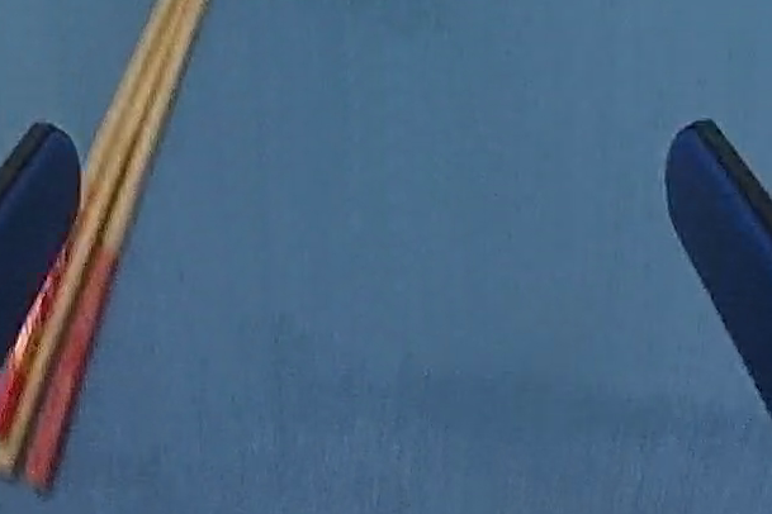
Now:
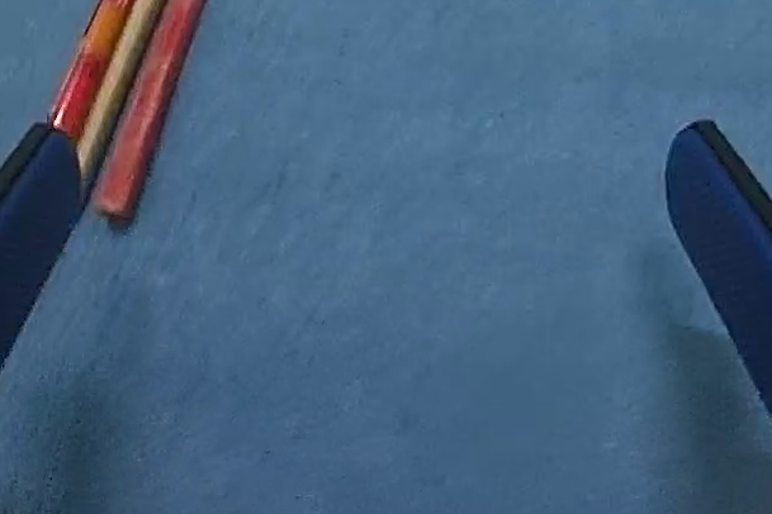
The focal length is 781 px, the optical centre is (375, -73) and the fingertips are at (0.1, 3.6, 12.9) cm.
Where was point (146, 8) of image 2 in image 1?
[55, 334]
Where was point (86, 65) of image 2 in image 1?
[12, 378]
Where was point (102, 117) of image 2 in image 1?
[23, 420]
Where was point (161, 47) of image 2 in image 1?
[66, 366]
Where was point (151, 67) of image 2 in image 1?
[58, 382]
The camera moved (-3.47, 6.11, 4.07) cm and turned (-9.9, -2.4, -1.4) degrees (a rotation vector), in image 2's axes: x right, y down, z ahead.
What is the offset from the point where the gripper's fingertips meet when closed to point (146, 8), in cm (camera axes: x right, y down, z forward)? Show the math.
In image 1: (55, 334)
Lens distortion: too large to triangulate
Depth ≈ 16.3 cm
Right of the camera ≈ -5.0 cm
Down from the camera ≈ 1.8 cm
From the fingertips = (right, down, depth) - fingertips = (-5.0, 1.8, 16.3) - (0.1, 3.6, 12.9) = (-5.1, -1.8, 3.4) cm
Between the fingers? no
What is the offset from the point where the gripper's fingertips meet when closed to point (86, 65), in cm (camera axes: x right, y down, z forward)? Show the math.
In image 1: (12, 378)
Lens distortion: too large to triangulate
Depth ≈ 15.2 cm
Right of the camera ≈ -6.0 cm
Down from the camera ≈ 2.9 cm
From the fingertips = (right, down, depth) - fingertips = (-6.0, 2.9, 15.2) - (0.1, 3.6, 12.9) = (-6.1, -0.7, 2.3) cm
Between the fingers? no
